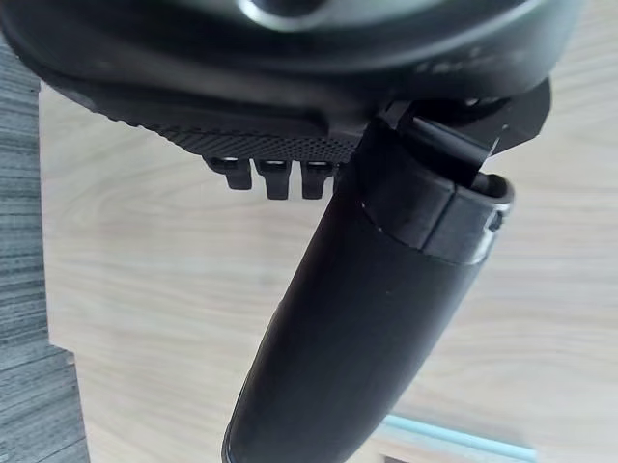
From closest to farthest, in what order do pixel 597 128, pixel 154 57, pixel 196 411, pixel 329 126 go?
pixel 154 57 < pixel 329 126 < pixel 597 128 < pixel 196 411

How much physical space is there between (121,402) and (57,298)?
0.706 feet

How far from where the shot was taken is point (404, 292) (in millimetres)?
52

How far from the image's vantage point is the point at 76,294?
18.99 inches

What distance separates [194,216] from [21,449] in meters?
0.60

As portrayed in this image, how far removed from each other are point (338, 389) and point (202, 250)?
343 millimetres

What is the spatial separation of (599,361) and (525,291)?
7.1 cm

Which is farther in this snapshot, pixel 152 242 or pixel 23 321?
pixel 23 321

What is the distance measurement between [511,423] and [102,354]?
566mm

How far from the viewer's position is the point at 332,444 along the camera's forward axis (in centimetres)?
6.4

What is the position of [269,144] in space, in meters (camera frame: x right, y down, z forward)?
(-0.014, -0.027, 0.077)

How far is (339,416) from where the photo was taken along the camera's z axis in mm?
61

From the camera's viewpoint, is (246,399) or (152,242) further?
(152,242)

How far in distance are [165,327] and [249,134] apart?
16.37 inches

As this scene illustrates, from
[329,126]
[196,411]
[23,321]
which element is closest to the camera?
[329,126]

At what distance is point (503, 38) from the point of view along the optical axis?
39 mm

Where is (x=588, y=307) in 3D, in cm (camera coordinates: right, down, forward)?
(20.2, 4.5, 21.8)

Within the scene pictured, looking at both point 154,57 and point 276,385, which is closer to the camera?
point 154,57

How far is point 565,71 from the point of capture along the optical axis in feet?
0.70

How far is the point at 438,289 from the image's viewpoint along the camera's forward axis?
0.171 feet

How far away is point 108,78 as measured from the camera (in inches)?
1.78

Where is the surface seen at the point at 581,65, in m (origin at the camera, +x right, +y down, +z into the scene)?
(0.191, -0.134, 0.208)

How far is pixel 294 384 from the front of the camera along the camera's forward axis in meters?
0.06
